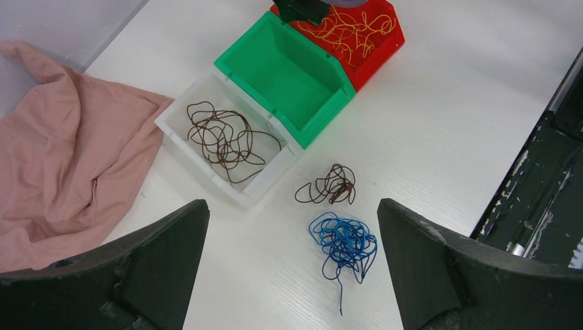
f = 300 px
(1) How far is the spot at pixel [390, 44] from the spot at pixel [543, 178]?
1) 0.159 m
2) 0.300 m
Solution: 2
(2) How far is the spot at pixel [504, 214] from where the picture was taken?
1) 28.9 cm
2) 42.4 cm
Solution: 2
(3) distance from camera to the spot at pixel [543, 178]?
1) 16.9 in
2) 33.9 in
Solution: 1
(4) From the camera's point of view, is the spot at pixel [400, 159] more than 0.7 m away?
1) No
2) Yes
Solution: 1
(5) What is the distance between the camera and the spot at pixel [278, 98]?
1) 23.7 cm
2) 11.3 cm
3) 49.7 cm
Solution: 3
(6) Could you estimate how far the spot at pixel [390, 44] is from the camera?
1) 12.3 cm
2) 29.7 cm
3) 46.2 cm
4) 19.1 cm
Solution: 3
